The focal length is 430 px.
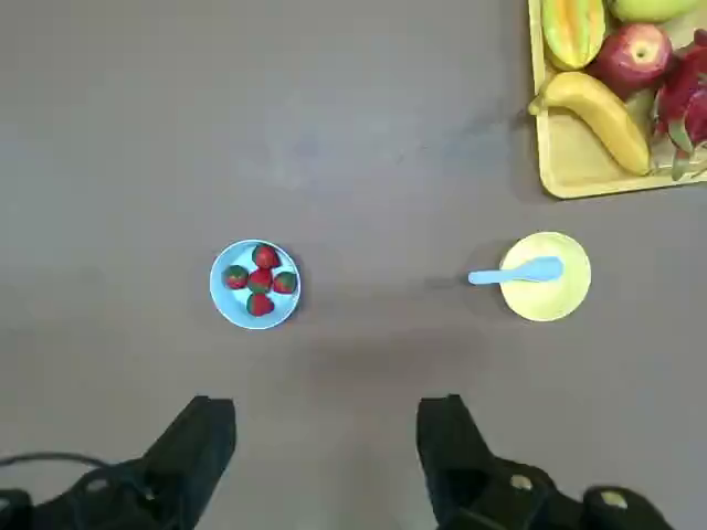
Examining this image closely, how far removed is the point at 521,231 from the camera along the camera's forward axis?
1.957 feet

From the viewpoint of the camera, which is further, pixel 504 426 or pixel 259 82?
pixel 504 426

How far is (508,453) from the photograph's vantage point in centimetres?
64.6

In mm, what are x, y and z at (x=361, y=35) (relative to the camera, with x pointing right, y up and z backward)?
(6, 308, -560)

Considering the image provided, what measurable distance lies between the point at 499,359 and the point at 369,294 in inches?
8.43

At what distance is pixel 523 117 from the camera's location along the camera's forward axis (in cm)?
57.4

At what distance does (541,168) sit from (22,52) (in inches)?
27.66

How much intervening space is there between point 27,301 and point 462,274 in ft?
2.06

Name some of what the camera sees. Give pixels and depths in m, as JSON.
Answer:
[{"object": "yellow rectangular tray", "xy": [549, 155], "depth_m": 0.552}, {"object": "light-blue bowl", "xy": [218, 289], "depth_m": 0.570}, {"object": "pale blue spoon", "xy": [514, 273], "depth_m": 0.559}, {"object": "small yellow bowl", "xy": [558, 299], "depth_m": 0.579}]

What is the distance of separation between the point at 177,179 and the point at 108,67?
0.557 ft

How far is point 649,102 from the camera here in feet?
1.81

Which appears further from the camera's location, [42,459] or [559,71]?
[42,459]

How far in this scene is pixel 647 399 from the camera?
0.63 metres

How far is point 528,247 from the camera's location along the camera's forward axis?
0.56 m

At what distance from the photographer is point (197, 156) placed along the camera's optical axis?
1.911ft

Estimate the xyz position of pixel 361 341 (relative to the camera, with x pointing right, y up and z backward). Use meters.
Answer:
(0.007, -0.104, -0.620)

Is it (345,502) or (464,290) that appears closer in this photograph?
(464,290)

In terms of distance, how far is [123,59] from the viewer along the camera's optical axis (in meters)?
0.56
